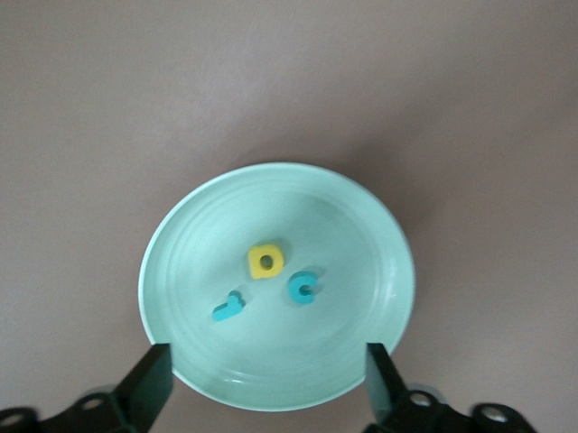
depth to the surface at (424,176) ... 26.2 centimeters.
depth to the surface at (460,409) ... 32.4 centimeters.
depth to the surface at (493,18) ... 23.6 centimeters.
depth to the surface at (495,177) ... 26.7 centimeters.
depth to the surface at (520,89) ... 25.1 centimeters.
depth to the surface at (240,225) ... 25.3 centimeters.
